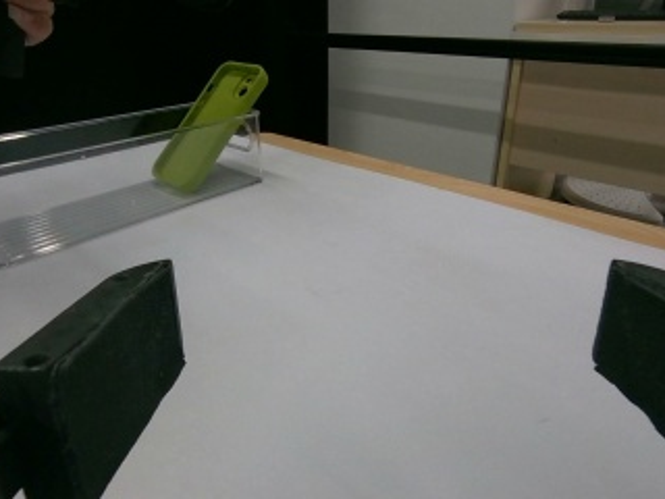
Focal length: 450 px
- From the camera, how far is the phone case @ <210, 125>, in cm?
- 42.0cm.
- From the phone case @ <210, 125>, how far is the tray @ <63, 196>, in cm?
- 13.9cm.
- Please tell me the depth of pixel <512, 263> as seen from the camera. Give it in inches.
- 12.6in.
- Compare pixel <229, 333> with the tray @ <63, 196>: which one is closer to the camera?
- Pixel <229, 333>.
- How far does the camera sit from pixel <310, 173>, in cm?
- 50.8cm.
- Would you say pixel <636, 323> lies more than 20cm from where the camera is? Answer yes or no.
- No.
